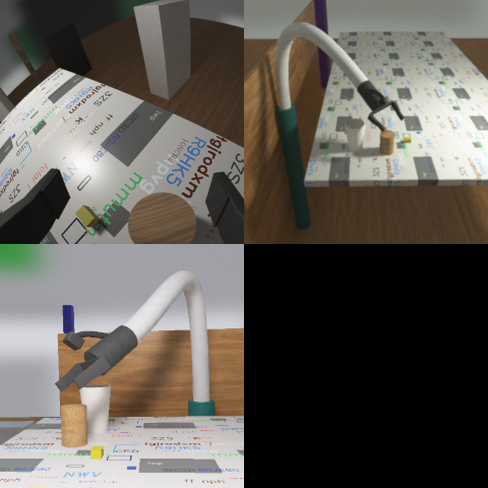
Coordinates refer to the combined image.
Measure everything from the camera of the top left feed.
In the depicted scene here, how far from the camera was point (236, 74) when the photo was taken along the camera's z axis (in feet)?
4.556

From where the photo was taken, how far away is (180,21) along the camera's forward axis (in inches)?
38.72

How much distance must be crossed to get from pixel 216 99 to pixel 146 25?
3.090 ft

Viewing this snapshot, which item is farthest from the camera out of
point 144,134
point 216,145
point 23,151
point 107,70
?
point 107,70

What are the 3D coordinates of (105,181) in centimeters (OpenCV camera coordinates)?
(-2.8, 9.0, 21.9)

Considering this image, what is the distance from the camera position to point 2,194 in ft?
0.868

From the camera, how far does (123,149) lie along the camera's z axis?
0.804 feet

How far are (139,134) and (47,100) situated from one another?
34.0 cm

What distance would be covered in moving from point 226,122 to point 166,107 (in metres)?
0.565

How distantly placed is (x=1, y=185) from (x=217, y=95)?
166.2 cm

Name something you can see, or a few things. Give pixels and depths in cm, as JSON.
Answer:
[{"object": "block", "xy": [87, 216], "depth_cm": 17.4}, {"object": "cylinder", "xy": [162, 224], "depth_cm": 9.4}]

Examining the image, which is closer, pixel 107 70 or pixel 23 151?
pixel 23 151

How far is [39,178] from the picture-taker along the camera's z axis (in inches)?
10.23

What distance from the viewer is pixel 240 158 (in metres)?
0.169

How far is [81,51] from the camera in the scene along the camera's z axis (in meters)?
2.070

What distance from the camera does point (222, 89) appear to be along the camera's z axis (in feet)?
4.259

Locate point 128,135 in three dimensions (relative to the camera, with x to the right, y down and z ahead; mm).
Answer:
(12, 23, 261)

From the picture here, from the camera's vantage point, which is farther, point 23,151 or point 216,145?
point 23,151
